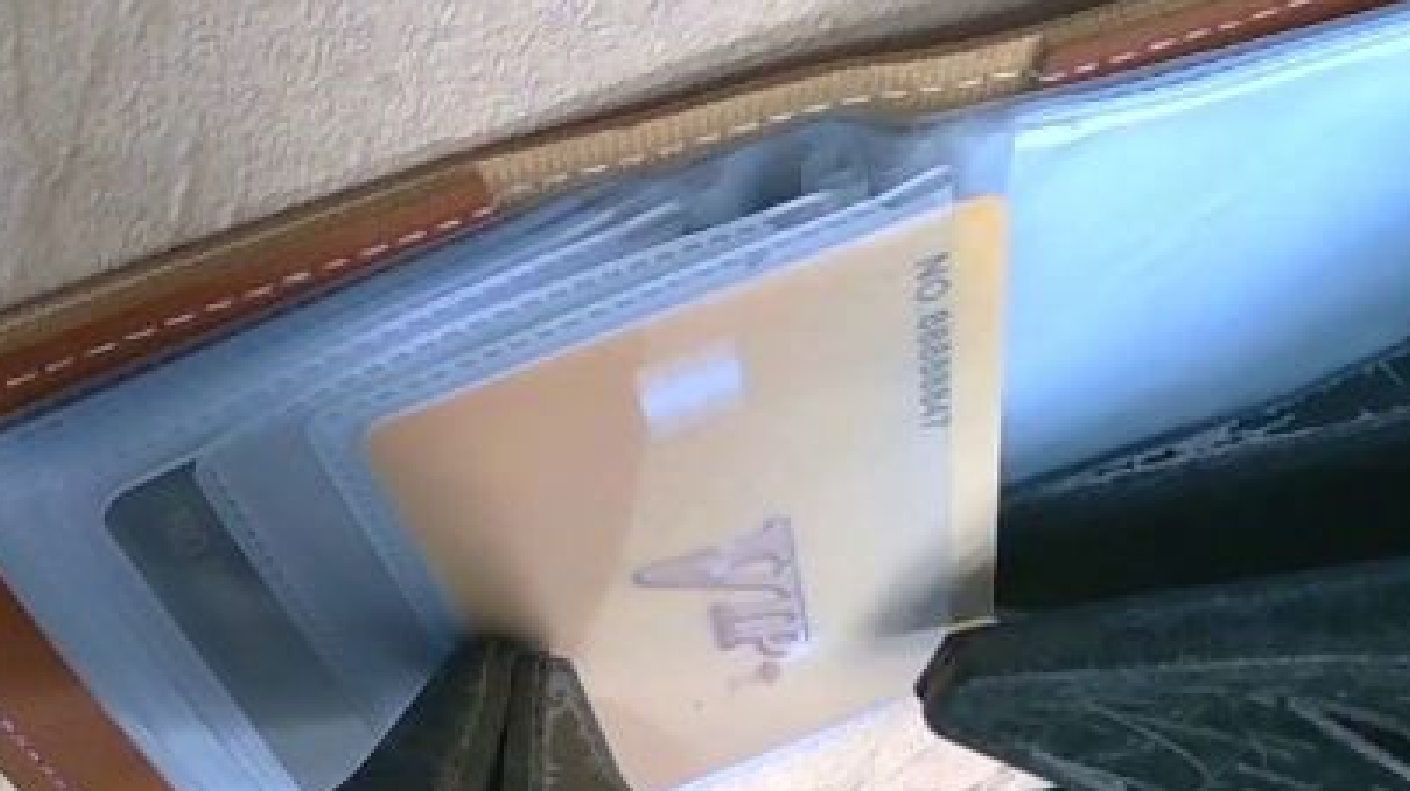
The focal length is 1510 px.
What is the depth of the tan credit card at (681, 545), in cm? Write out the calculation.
Physical span ≈ 5.4 cm
Endpoints: (476, 625), (998, 423)
Apparent span = sqrt((998 - 476)^2 + (625 - 423)^2) = 560 px
Distance from the camera = focal length * physical span / apparent span = 1510 * 5.4 / 560 = 14.6 cm
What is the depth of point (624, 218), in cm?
11.5
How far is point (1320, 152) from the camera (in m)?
0.13
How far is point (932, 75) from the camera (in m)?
0.12
